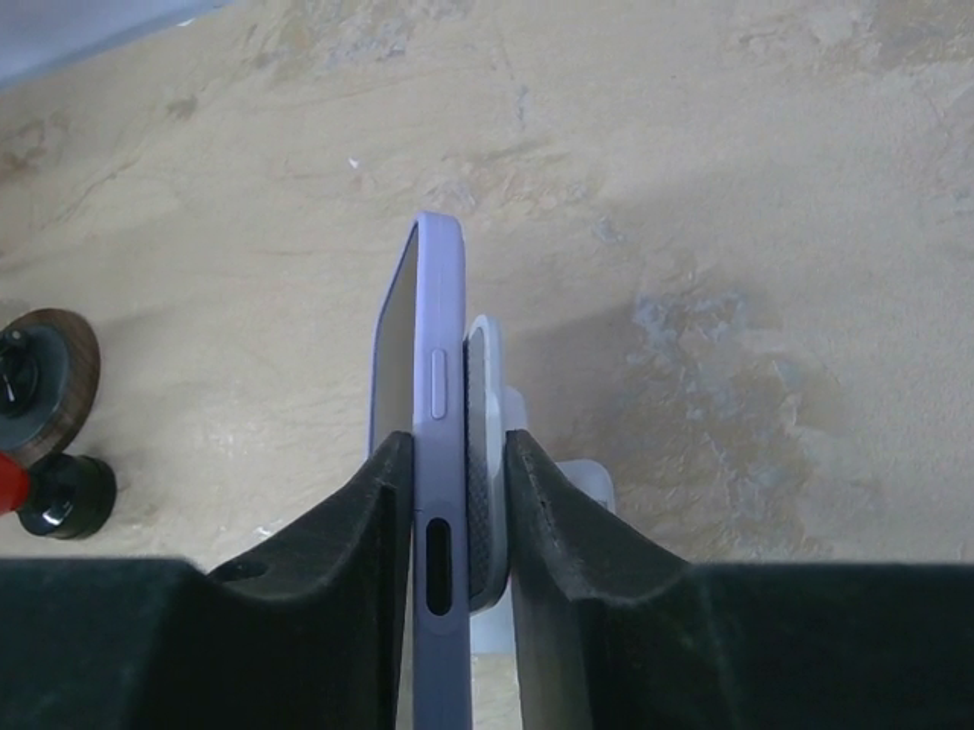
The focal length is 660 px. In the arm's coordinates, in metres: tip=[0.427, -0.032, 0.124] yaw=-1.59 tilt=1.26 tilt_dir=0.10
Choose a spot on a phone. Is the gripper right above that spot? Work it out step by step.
Phone: pixel (483, 345)
Where the gripper would land: (458, 443)
Offset right in the picture ≈ 0.011 m
Offset up in the picture ≈ 0.016 m
Picture right, in the arm's axes = (cos(yaw), sin(yaw)) = (cos(-1.59), sin(-1.59)) = (-0.019, -1.000)
Picture up, in the arm's axes = (-sin(yaw), cos(yaw)) = (1.000, -0.019)
Move = offset right · picture right + offset up · picture up = 0.011 · (-0.019, -1.000) + 0.016 · (1.000, -0.019) = (0.016, -0.011) m
New position = tip + move = (0.427, -0.032) + (0.016, -0.011) = (0.443, -0.043) m
Length of the move = √(0.016² + (-0.011)²) = 0.019 m
Lined up (within 0.02 m)? 0.019 < 0.02, so yes
